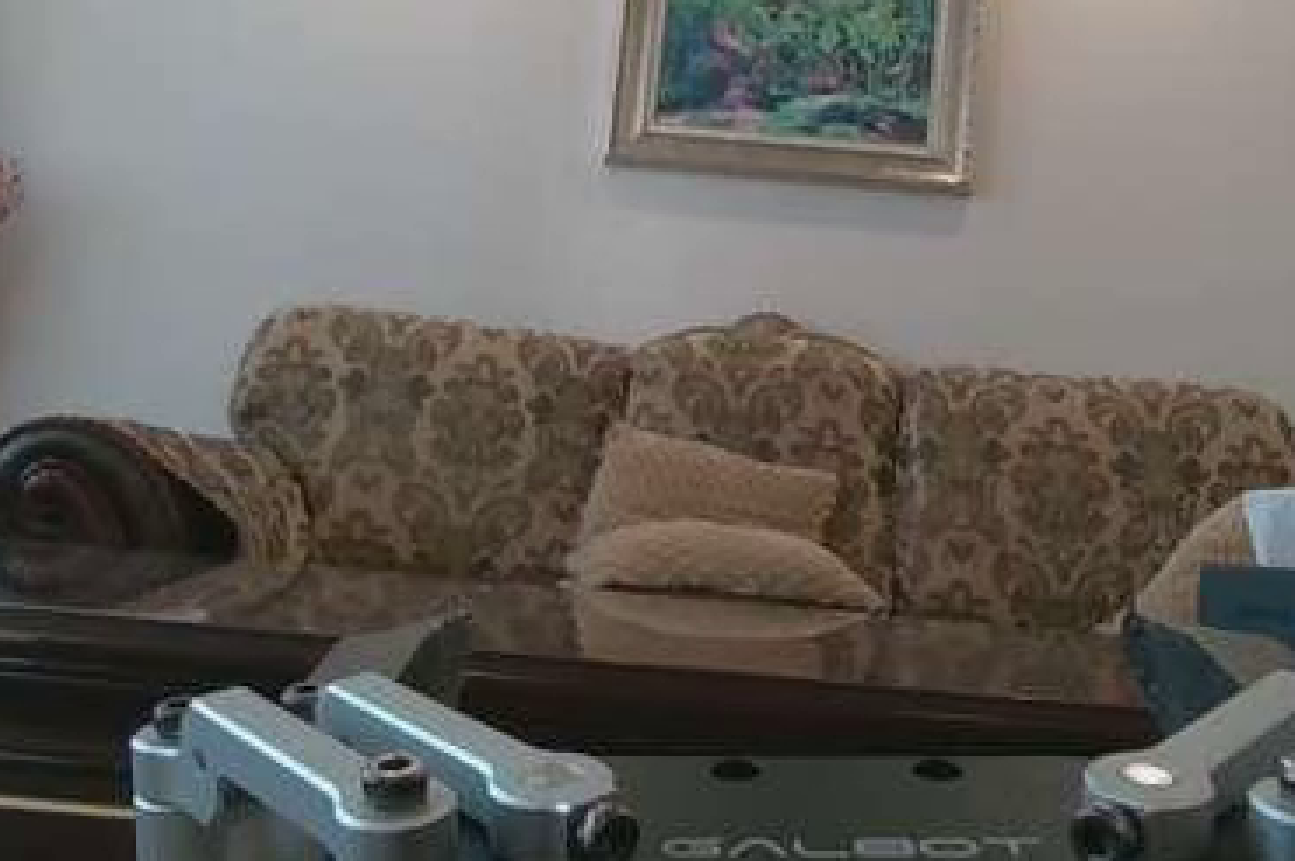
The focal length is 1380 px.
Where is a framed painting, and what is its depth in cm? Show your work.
Position in the image: (803, 26)
Endpoints: (628, 22), (973, 51)
Span in the image = sqrt((973 - 628)^2 + (51 - 22)^2) = 346 px
Actual span ≈ 76.9 cm
Depth = focal length * actual span / span in the image = 1380 * 76.9 / 346 = 306.7 cm
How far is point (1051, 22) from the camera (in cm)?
306.3
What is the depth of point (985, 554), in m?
2.512
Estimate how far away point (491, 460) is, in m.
2.578
